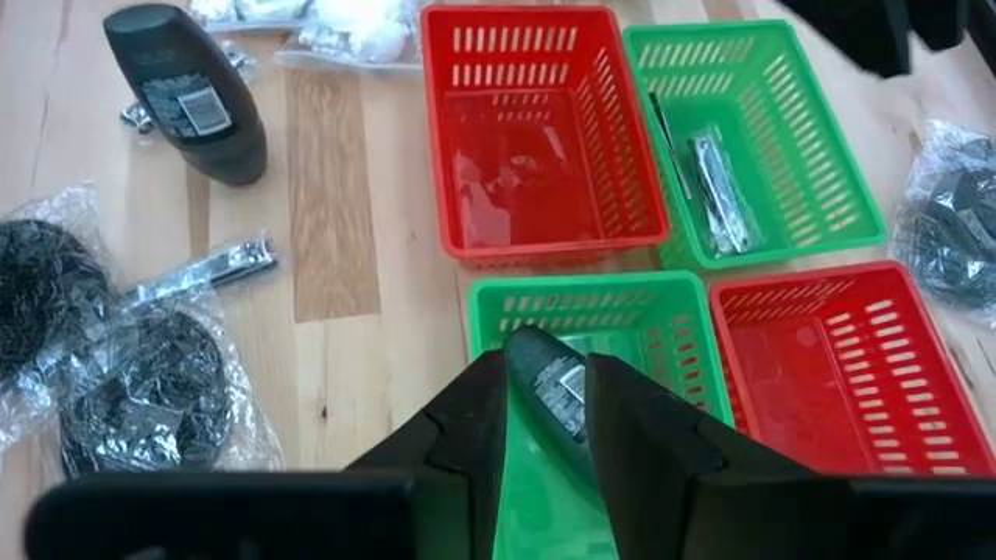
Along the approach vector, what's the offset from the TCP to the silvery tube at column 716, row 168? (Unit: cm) 23.5 cm
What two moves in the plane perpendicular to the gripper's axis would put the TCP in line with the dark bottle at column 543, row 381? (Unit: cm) 1.1 cm to the right, 7.6 cm down
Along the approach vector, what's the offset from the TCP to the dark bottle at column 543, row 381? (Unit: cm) 11.8 cm
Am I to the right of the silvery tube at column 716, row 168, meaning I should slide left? nope
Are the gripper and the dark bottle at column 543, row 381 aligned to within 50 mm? nope
